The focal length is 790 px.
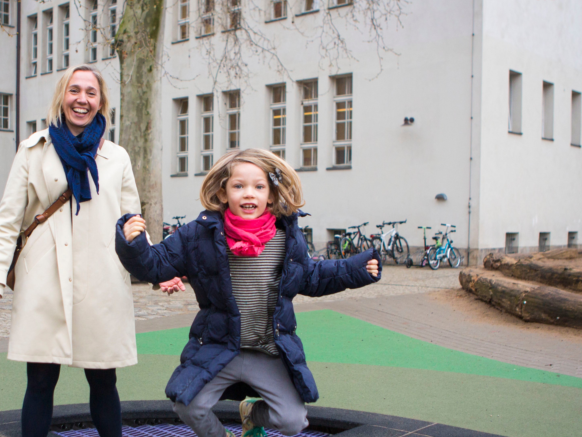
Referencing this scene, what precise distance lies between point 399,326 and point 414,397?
3748mm

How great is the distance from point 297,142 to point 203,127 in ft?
12.0

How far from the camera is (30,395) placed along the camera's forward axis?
10.4 feet

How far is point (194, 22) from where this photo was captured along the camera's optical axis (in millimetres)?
24401

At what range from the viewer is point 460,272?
509 inches

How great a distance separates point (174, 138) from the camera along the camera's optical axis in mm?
25241

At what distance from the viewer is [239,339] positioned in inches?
126

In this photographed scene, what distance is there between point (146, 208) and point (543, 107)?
13.7 metres

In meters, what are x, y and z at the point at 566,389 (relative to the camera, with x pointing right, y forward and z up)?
(1.95, 5.85, -1.23)

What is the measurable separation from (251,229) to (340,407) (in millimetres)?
2377

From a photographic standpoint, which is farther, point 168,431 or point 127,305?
point 168,431

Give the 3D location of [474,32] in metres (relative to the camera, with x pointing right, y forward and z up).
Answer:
(4.22, 19.25, 4.31)

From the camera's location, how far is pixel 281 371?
326 cm

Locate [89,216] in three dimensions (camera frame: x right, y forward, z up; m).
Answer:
(-0.83, 3.20, 0.01)

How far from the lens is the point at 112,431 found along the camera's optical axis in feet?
10.8

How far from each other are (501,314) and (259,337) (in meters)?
7.53

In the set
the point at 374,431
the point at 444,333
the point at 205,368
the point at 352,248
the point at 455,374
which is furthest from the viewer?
the point at 352,248

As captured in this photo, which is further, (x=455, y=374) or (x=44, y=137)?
(x=455, y=374)

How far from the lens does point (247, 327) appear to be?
3212 millimetres

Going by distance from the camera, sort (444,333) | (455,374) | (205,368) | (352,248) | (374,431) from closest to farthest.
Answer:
(205,368) → (374,431) → (455,374) → (444,333) → (352,248)

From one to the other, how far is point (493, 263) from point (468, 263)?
5.85 metres

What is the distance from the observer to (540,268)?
11.2 meters
